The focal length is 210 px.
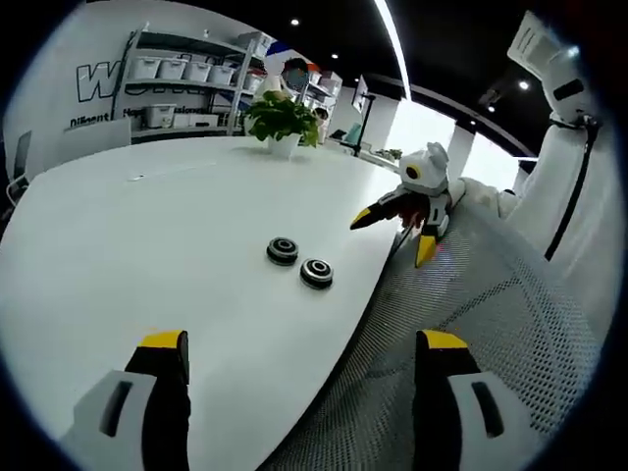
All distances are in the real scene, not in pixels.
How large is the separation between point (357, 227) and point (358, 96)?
6.949ft

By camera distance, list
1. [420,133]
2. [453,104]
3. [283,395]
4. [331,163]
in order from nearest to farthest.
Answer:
1. [283,395]
2. [331,163]
3. [453,104]
4. [420,133]

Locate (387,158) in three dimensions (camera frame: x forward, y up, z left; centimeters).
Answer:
(387.5, 167.7, -160.4)

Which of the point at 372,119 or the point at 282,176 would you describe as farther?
the point at 372,119

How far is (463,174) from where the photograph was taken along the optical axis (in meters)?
4.148

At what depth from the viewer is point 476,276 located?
0.172m

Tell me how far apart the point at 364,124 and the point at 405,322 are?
2.316m

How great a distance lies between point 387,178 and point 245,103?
2.651 metres

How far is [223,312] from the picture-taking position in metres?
0.190

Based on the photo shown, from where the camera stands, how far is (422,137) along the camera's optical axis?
4.420 meters

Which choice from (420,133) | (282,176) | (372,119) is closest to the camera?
(282,176)

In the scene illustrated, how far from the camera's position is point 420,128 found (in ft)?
14.311

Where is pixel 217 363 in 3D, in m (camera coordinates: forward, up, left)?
(0.143, -0.107, 0.079)

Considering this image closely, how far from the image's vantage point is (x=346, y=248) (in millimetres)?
361

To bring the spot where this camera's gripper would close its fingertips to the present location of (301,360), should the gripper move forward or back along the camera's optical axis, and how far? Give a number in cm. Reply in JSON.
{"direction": "forward", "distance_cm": 5.4}

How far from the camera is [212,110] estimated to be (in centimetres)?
235.1

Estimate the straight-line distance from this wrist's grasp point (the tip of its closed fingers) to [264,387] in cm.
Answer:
7.9

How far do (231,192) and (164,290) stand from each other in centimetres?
30.2

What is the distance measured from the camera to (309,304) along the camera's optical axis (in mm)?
232

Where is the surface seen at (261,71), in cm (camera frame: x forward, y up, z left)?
(251.6, 275.7, 79.0)

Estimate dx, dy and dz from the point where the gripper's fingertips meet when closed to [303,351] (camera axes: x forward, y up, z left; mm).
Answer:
(63, -49, 9)

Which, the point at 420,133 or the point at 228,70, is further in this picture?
the point at 420,133

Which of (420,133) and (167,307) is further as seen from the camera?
(420,133)

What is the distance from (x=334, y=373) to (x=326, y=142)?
7.639 ft

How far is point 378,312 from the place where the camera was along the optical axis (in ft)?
0.892

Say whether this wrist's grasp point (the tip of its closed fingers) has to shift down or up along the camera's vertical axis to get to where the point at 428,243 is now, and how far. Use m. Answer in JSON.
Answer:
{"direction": "up", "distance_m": 0.052}

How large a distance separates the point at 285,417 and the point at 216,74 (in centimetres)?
273.8
